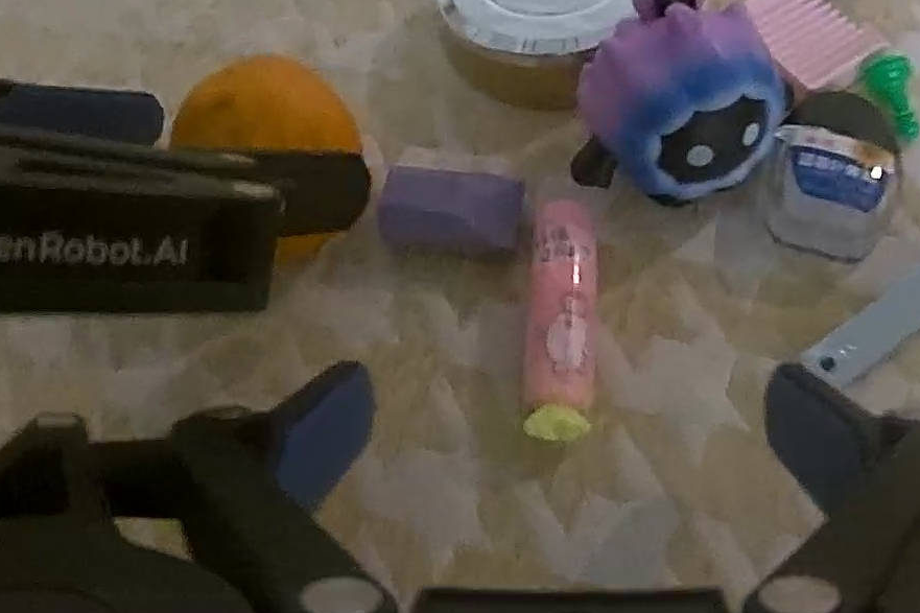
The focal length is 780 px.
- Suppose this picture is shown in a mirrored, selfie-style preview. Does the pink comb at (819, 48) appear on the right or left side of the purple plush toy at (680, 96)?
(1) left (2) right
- (1)
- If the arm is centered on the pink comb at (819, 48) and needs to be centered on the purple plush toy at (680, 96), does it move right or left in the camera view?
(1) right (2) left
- (2)
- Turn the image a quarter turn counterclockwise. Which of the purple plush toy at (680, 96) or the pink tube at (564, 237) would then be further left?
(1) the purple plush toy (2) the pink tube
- (1)
